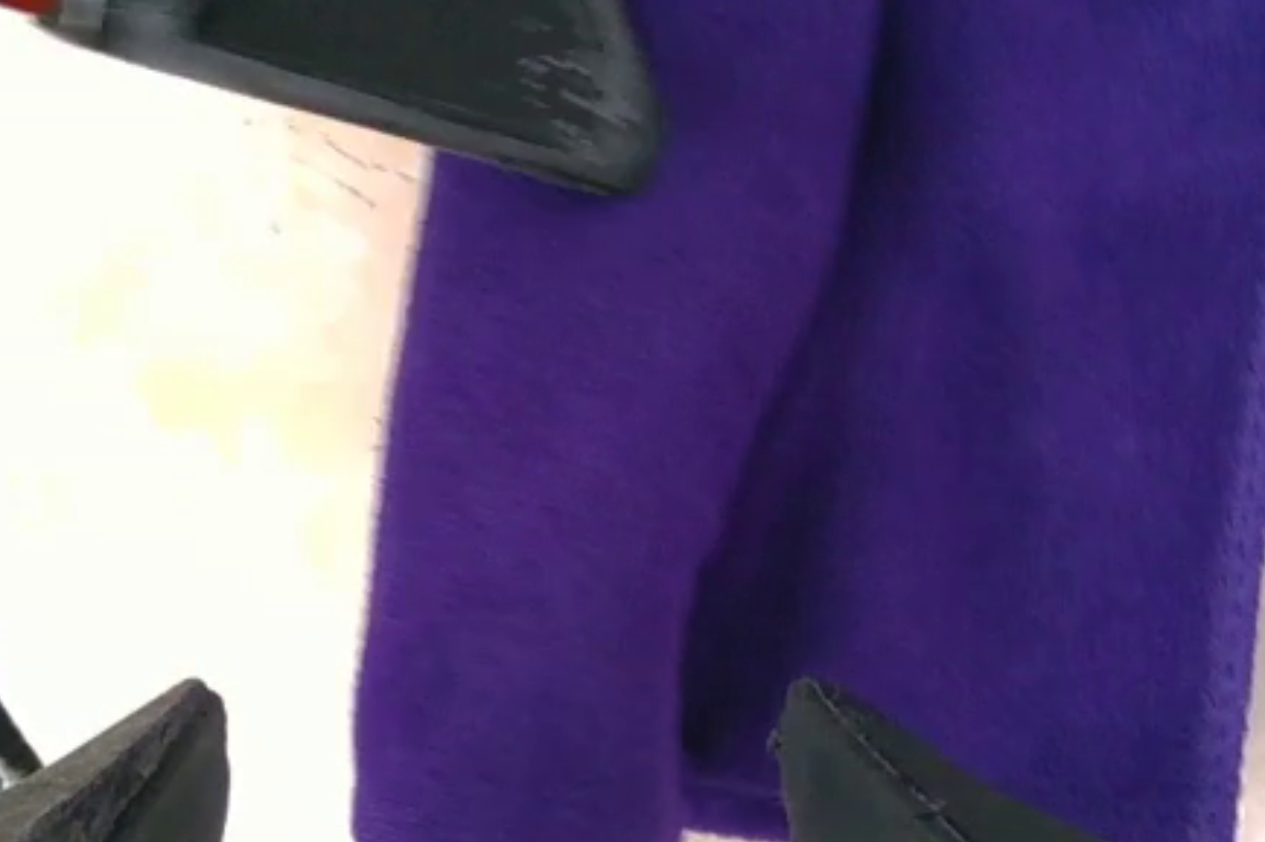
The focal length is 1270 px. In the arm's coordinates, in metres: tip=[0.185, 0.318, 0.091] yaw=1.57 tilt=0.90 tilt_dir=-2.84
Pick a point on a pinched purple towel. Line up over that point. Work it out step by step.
Pinched purple towel: at (840, 403)
Spot straight below the gripper: (604, 665)
Gap right in the image: about 0.030 m
Gap up in the image: about 0.040 m
Image right, in the arm's axes = (cos(yaw), sin(yaw)) = (cos(1.57), sin(1.57)) = (0.001, 1.000)
Image up, in the arm's axes = (-sin(yaw), cos(yaw)) = (-1.000, 0.001)
Move = gap right * image right + gap up * image up = 0.030 * (0.001, 1.000) + 0.040 * (-1.000, 0.001) = (-0.040, 0.030) m
New position = tip + move = (0.185, 0.318) + (-0.040, 0.030) = (0.145, 0.348) m
Length of the move = sqrt((-0.040)^2 + 0.030^2) = 0.050 m
Lined up already (within 0.02 m)? 0.050 >= 0.02, so no
